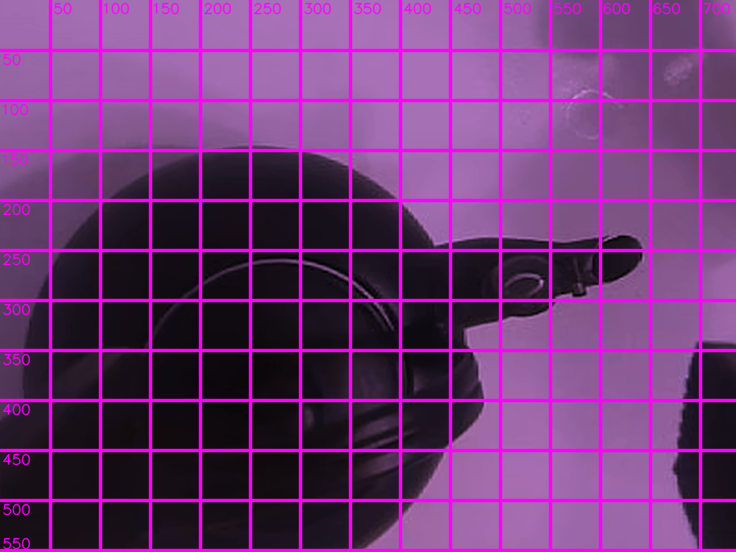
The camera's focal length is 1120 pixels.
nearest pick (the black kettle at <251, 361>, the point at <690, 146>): black kettle at <251, 361>
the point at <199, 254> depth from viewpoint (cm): 26.2
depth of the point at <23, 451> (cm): 10.7
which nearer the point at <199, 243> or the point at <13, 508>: point at <13, 508>
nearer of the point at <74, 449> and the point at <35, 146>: point at <74, 449>
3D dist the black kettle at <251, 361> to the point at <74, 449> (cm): 13.6
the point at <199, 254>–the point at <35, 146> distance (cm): 8.2
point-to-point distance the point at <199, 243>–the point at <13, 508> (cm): 16.3
